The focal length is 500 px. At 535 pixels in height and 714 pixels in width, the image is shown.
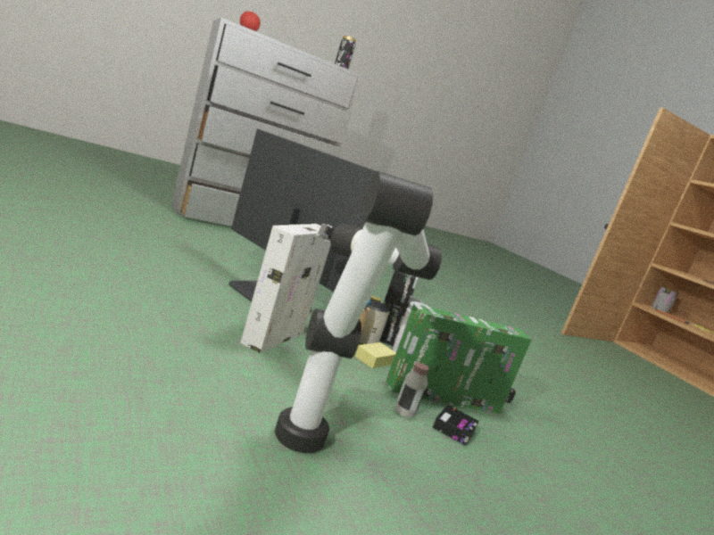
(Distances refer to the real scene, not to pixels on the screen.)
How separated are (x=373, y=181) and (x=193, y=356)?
0.576 m

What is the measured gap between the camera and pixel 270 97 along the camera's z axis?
201.9 centimetres

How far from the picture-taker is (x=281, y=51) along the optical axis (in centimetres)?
201.5

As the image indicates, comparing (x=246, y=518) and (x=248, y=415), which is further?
(x=248, y=415)

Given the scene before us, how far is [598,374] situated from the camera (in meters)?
1.748

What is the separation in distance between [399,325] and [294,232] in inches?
18.37

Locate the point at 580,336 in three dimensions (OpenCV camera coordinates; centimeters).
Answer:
(98.8, 30.6, 220.6)

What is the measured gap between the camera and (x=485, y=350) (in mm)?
1129

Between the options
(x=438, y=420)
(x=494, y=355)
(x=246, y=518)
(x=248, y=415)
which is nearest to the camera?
(x=246, y=518)

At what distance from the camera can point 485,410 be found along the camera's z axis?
1177 mm

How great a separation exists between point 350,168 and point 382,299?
675 millimetres

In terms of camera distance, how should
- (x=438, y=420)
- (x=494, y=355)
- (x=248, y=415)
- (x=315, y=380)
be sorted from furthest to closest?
(x=494, y=355), (x=438, y=420), (x=248, y=415), (x=315, y=380)

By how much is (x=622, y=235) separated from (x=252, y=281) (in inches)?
60.97

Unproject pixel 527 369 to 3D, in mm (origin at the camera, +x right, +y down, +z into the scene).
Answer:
(532, 320, 1563)

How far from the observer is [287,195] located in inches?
55.71

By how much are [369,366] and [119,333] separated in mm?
563

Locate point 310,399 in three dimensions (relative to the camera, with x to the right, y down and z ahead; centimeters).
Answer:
(-7.5, 21.2, 80.4)

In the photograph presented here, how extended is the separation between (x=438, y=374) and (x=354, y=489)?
418mm

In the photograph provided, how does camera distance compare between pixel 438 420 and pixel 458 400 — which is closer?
pixel 438 420

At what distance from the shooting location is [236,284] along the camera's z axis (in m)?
1.451

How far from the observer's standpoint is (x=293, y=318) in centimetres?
119.2

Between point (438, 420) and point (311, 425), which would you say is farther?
point (438, 420)

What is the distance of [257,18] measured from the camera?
1.995 metres
